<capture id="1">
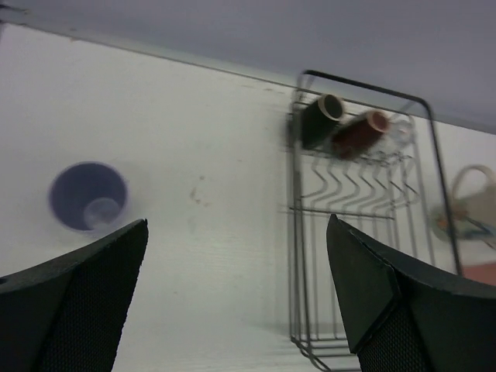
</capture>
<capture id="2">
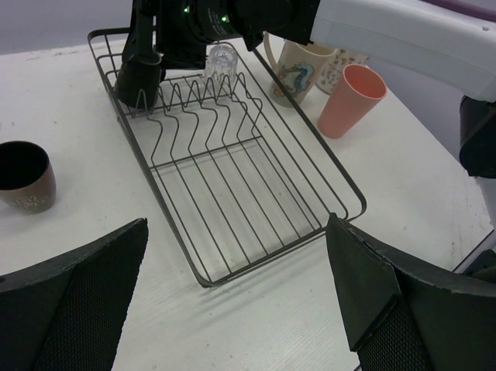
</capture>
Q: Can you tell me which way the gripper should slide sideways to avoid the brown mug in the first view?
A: left
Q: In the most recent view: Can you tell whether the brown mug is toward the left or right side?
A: left
